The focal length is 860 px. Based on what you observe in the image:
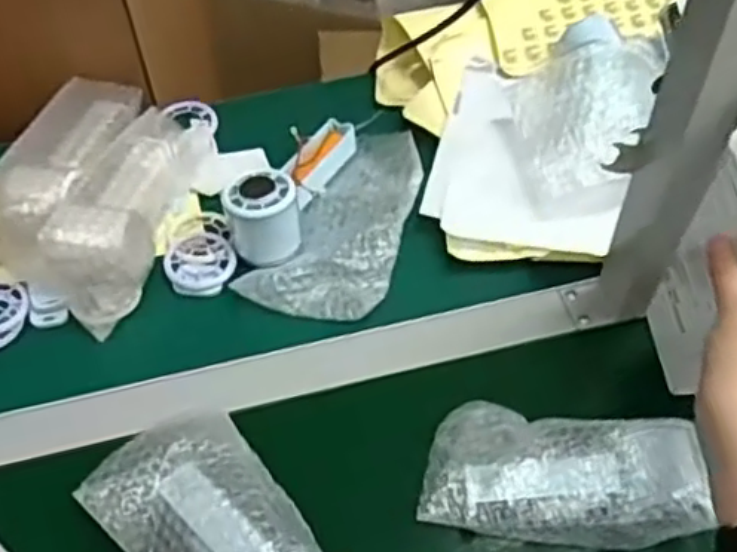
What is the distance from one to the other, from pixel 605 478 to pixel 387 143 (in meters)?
0.366

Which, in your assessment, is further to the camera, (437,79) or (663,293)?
(437,79)

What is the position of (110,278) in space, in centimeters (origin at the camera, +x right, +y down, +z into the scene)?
(-19.3, 0.3, 65.0)

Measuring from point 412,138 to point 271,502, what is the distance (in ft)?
1.194

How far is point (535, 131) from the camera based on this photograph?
2.361 feet

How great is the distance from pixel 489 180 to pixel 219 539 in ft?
1.245

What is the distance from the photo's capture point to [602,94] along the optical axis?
712mm

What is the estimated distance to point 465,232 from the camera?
70.5 centimetres

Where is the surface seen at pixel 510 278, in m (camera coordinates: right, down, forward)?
(0.115, 0.003, 0.698)

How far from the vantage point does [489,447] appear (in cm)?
59.0

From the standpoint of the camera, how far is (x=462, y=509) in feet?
1.793

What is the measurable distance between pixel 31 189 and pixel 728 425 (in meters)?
0.538

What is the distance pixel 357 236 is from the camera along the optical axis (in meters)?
0.693

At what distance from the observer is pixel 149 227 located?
2.257 feet

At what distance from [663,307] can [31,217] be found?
467 millimetres

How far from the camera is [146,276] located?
69.2 cm

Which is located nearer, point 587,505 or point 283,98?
point 587,505

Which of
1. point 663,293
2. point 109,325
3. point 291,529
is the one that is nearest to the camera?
point 291,529

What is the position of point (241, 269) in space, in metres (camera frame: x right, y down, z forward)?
(-0.103, -0.004, 0.703)

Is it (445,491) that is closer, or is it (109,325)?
(445,491)

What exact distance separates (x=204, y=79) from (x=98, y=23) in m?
0.265

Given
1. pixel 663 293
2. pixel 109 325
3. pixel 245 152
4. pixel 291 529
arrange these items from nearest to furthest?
pixel 291 529, pixel 663 293, pixel 109 325, pixel 245 152

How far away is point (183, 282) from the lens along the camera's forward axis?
68.8 centimetres
